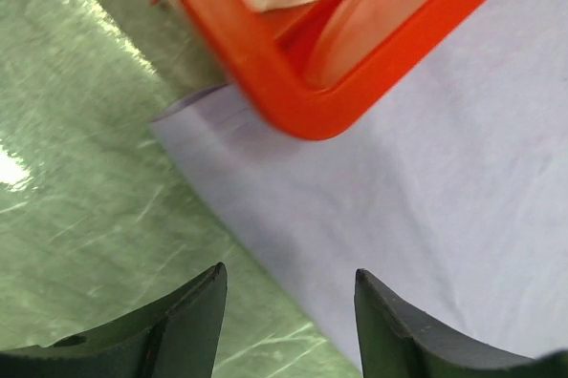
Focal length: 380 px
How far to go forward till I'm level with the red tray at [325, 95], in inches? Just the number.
0.7
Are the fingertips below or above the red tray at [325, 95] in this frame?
below
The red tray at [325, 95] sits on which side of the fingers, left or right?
right
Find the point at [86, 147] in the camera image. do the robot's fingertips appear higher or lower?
lower
